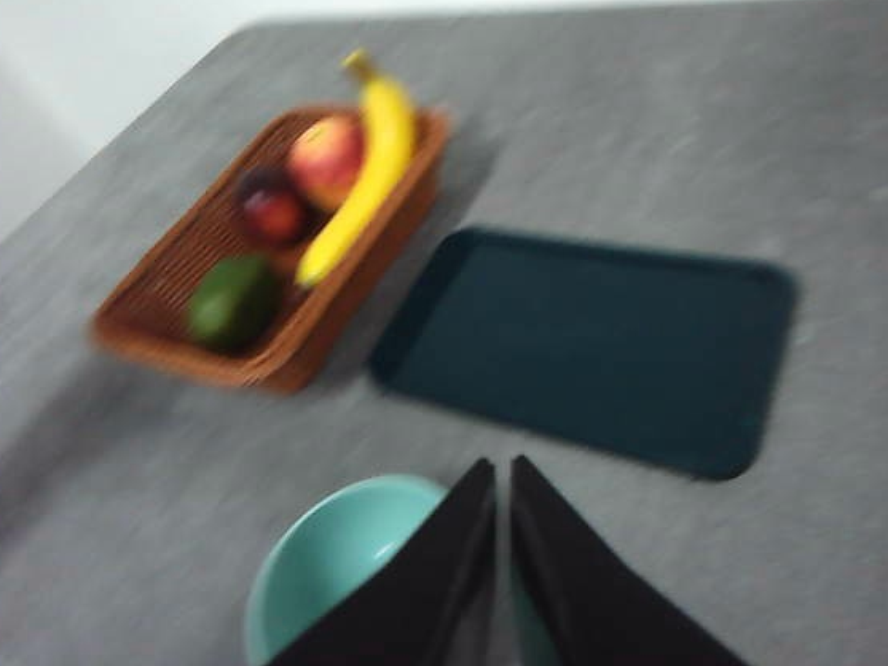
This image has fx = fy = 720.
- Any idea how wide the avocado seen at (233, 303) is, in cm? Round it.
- 8cm
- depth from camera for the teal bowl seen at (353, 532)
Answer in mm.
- 399mm
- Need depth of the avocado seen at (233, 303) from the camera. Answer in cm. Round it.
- 52cm
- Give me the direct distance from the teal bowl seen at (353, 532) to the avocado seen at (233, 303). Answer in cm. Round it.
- 21cm
